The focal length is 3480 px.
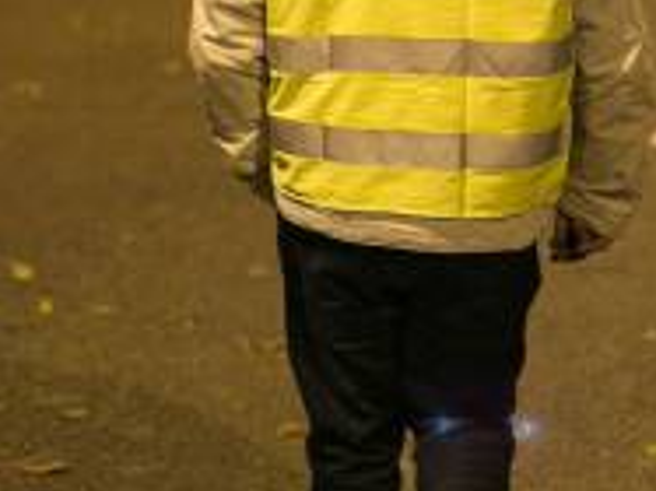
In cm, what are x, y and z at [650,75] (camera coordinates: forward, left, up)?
(558, -52, 27)

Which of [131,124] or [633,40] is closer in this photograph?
[633,40]

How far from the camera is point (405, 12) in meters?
5.43

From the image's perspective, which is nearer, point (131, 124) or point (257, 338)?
point (257, 338)

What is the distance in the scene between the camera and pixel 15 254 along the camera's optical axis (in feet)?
35.9

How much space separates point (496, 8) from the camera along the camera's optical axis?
5430 millimetres

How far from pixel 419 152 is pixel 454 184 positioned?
0.24 feet

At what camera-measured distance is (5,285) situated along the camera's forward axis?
10.4 m

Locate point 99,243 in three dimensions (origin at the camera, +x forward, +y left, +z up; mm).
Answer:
(11163, 729, 6)

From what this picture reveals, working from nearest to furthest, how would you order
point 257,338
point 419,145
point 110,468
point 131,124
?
point 419,145 < point 110,468 < point 257,338 < point 131,124

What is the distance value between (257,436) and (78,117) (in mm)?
6286

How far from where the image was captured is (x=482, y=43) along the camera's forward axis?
5.43 m

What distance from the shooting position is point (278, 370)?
9.05 meters

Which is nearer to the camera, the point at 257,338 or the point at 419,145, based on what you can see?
the point at 419,145

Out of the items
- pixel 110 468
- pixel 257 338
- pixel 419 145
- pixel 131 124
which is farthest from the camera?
pixel 131 124

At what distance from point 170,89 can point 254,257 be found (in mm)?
4569

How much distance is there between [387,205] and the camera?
545 centimetres

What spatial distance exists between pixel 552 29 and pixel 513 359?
21.7 inches

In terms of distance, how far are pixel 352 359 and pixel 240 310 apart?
439cm

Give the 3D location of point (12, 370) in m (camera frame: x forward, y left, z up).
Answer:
(9.05, 0.82, -0.32)

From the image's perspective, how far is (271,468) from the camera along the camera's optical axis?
25.9 feet

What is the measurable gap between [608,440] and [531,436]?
0.18 m

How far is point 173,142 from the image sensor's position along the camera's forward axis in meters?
13.6
